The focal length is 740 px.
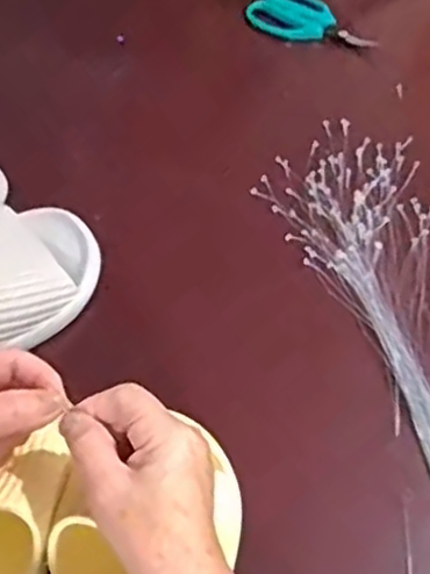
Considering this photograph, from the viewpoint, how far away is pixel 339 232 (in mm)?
634

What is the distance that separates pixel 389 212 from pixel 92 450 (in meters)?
0.390

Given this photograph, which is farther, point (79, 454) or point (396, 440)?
point (396, 440)

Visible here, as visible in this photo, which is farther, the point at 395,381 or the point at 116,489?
the point at 395,381

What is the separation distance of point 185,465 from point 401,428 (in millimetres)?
216

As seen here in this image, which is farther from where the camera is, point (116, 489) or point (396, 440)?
point (396, 440)

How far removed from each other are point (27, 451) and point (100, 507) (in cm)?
10.0

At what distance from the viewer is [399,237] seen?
63.8 centimetres

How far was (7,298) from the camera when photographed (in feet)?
1.672

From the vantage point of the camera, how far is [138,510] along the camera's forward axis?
34.4 centimetres

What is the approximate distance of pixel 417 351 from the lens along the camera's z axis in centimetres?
56.3

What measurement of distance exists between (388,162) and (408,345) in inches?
8.32

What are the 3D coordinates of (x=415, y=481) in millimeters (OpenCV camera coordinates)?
(135, 132, 486)

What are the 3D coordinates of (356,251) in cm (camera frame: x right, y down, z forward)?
(11.6, -2.6, 61.9)

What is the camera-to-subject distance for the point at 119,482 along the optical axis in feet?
1.152

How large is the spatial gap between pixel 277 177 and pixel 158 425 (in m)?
0.363

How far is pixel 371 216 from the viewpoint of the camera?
651mm

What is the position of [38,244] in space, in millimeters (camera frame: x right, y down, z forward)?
(-135, -30, 571)

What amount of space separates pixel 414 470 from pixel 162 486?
21.9 cm

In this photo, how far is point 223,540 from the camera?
0.428 meters

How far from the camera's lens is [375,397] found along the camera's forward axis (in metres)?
0.530
